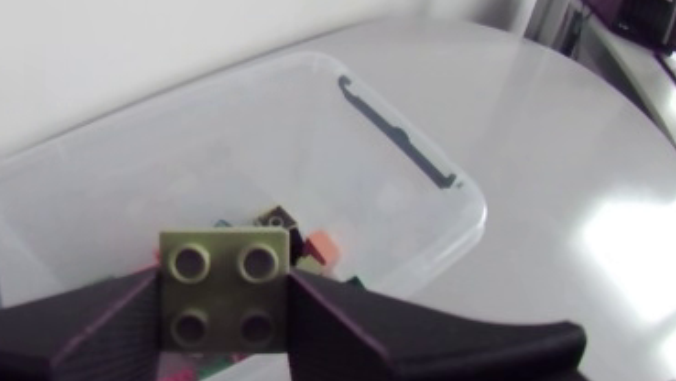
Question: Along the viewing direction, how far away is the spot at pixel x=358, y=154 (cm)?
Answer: Roughly 33.2 cm

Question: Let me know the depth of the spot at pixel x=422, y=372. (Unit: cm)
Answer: Roughly 4.6 cm

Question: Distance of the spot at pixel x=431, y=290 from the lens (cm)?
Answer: Roughly 40.6 cm

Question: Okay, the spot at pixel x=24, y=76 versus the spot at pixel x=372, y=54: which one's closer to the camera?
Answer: The spot at pixel x=24, y=76

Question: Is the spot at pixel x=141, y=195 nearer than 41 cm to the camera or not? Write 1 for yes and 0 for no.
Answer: 1

